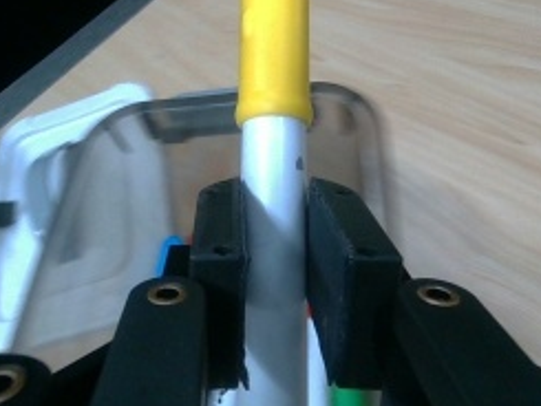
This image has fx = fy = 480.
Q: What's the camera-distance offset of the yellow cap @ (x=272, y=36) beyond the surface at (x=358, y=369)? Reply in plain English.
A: Measured from the camera, the yellow cap @ (x=272, y=36) sits behind the surface at (x=358, y=369) by 2.8 cm.
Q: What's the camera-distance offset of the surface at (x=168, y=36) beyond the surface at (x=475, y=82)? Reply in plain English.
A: Measured from the camera, the surface at (x=168, y=36) sits behind the surface at (x=475, y=82) by 11.1 cm.
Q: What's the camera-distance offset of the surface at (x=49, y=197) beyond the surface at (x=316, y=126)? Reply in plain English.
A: Measured from the camera, the surface at (x=49, y=197) sits behind the surface at (x=316, y=126) by 9.6 cm.
